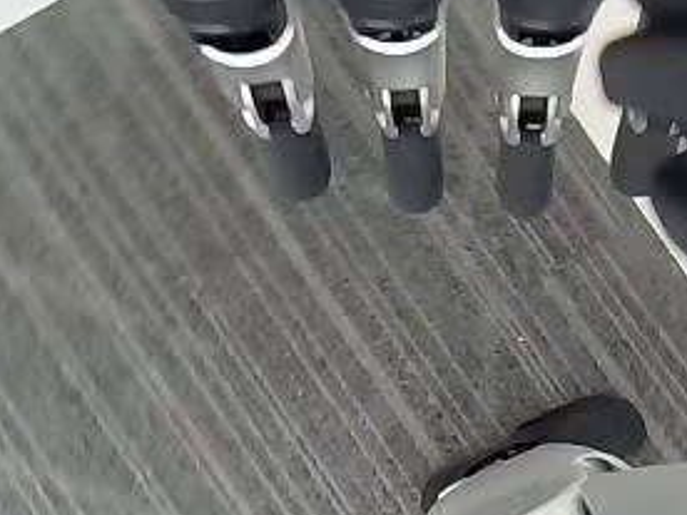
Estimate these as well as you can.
measured depth of the spot at (374, 399) (inches): 25.2
Distance (the spot at (43, 332), the spot at (38, 344)) (inches): 0.4
depth of the spot at (255, 177) (inches): 27.4
3D distance between the spot at (374, 399) and the spot at (514, 140) (inches): 18.2
the spot at (514, 140) z distance from camera (inches): 7.9
the spot at (479, 322) camera range (inches): 25.1
